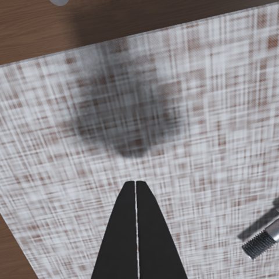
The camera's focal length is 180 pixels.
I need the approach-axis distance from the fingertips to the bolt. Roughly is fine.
0.01 metres
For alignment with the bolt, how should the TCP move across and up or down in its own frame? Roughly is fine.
right 0.15 metres, down 0.07 metres
